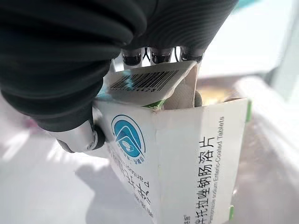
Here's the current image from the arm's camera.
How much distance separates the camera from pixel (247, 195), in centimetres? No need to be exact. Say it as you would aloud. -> twenty-three centimetres
